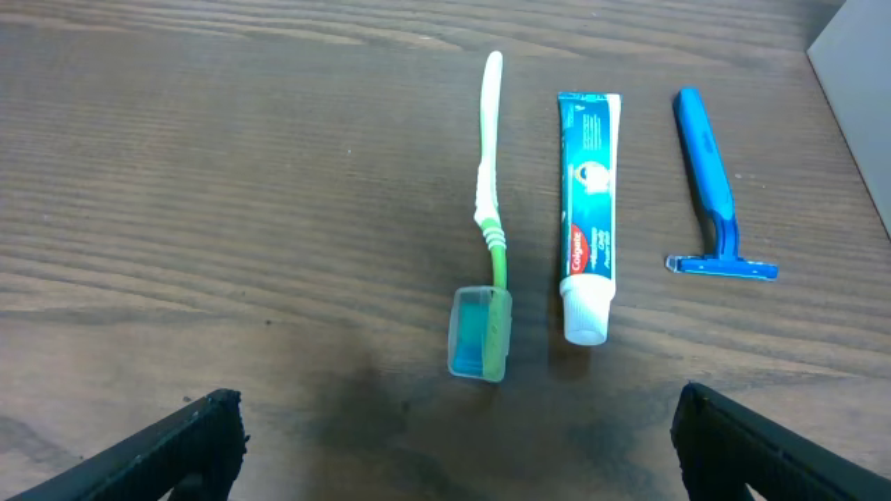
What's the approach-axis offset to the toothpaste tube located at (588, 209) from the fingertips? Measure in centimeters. I'd say 11.4 cm.
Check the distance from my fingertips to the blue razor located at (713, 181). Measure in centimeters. It measures 17.7 cm.
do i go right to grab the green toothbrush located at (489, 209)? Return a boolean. True
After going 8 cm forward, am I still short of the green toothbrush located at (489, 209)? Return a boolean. True
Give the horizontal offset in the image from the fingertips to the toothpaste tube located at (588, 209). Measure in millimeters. 61 mm right, approximately.
